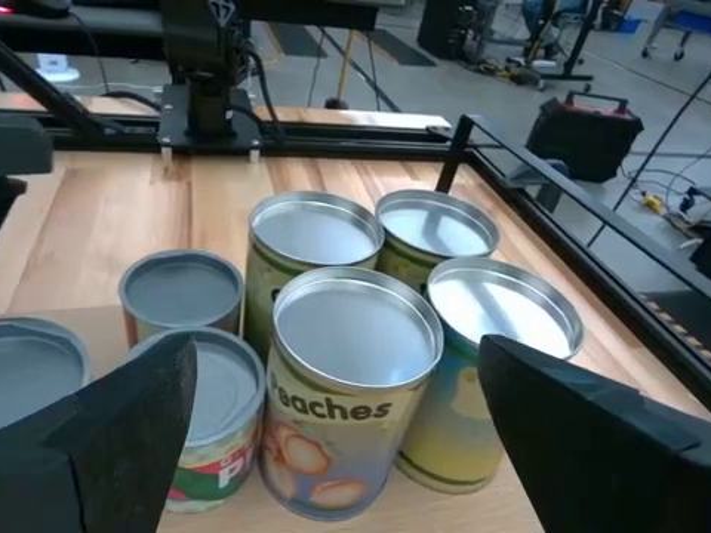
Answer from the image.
fingers to the can @ column 357, row 327 forward along the gripper's axis (inches) ... 2.9
fingers to the printed label @ column 331, row 437 forward along the gripper's axis (inches) ... 2.1
the can @ column 357, row 327 left/right of gripper ... right
